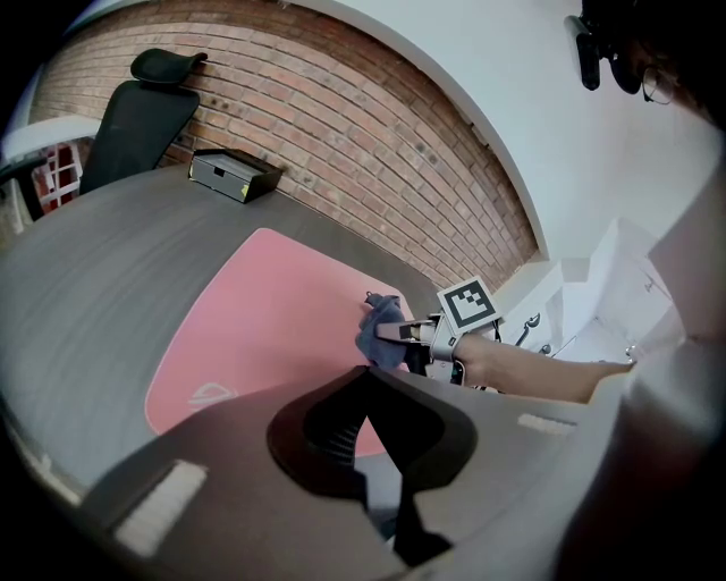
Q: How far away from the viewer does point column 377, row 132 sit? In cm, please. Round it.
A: 50 cm
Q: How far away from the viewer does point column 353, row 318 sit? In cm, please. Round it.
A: 32 cm
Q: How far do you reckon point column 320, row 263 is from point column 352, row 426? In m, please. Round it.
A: 0.35 m
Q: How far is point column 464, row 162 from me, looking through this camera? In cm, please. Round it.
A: 59 cm
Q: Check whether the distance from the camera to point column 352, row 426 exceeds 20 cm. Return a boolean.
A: False
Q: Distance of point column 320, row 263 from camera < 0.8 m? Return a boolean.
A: True
